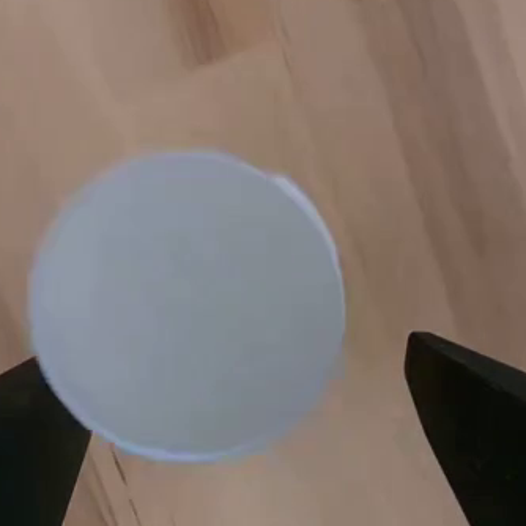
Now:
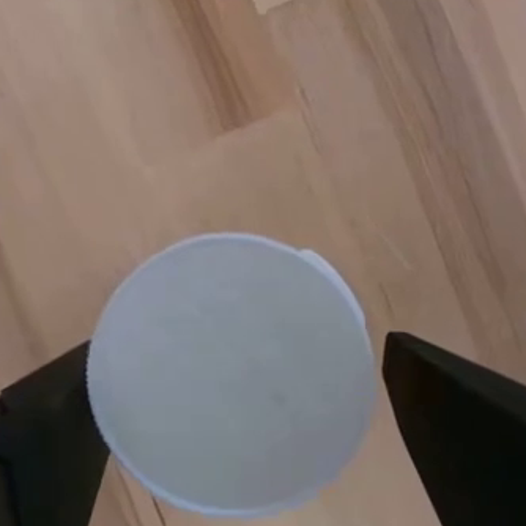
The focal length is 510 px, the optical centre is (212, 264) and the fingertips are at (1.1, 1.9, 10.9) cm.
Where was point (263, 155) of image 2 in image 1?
[239, 92]
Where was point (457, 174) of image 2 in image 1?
[442, 124]
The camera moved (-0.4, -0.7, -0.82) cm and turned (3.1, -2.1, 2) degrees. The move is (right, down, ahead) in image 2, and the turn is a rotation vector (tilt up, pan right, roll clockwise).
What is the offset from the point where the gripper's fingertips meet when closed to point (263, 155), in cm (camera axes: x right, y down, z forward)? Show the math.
Same point in image 1: (239, 92)
Lens distortion: small
With the camera's turn undone = (239, 92) rotated by (-3.1, 2.1, -2) degrees = (252, 121)
Parallax in y = 121 - 155 = -34 px
Pixels from centre = 121 - 264 = -143 px
Depth = (focal length * move down - pixels from centre * move ahead) / parallax = (510 * (-0.7) - (-143) * (-0.82)) / (-34) = (-357 - 117.26) / (-34) = -474.26 / (-34) = 13.9 cm
Right of the camera = (x - centre x) * depth / focal length = (263 - 212) * 13.9 / 510 = 1.4 cm
Down from the camera = (y - centre y) * depth / focal length = (155 - 264) * 13.9 / 510 = -3.0 cm
Offset = (right, down, depth) - fingertips = (1.4, -3.0, 13.9) - (1.1, 1.9, 10.9) = (0.3, -4.9, 3.0) cm
Between the fingers? no
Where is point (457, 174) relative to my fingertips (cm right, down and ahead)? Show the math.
Same point in image 1: (442, 124)
Lens distortion: small
With the camera's turn undone = (442, 124) rotated by (-3.1, 2.1, -2) degrees = (457, 143)
Parallax in y = 143 - 174 = -31 px
Pixels from centre = 143 - 264 = -121 px
Depth = (focal length * move down - pixels from centre * move ahead) / parallax = (510 * (-0.7) - (-121) * (-0.82)) / (-31) = (-357 - 99.22) / (-31) = -456.22 / (-31) = 14.7 cm
Right of the camera = (x - centre x) * depth / focal length = (457 - 212) * 14.7 / 510 = 7.1 cm
Down from the camera = (y - centre y) * depth / focal length = (174 - 264) * 14.7 / 510 = -2.6 cm
Offset = (right, down, depth) - fingertips = (7.1, -2.6, 14.7) - (1.1, 1.9, 10.9) = (6.0, -4.5, 3.8) cm
Between the fingers? no
